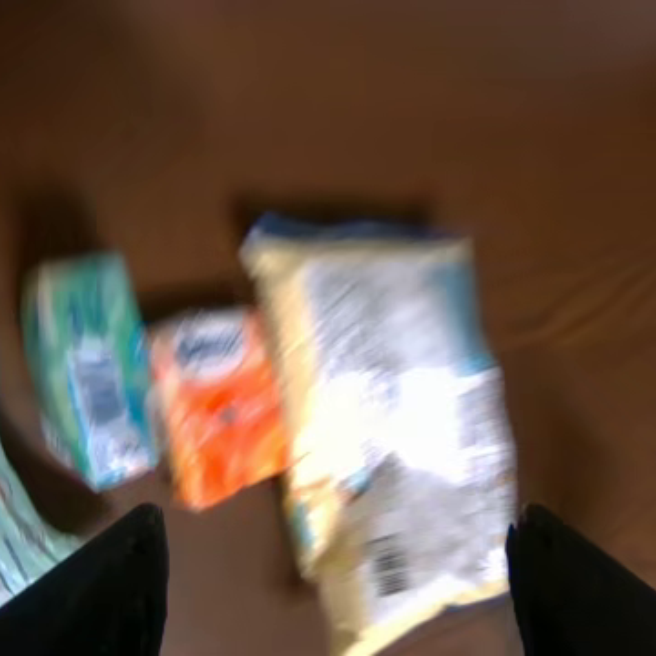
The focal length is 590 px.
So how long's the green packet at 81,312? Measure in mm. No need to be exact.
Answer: 76
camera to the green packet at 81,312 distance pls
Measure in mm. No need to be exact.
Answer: 193
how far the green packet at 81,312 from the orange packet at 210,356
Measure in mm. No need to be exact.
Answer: 63
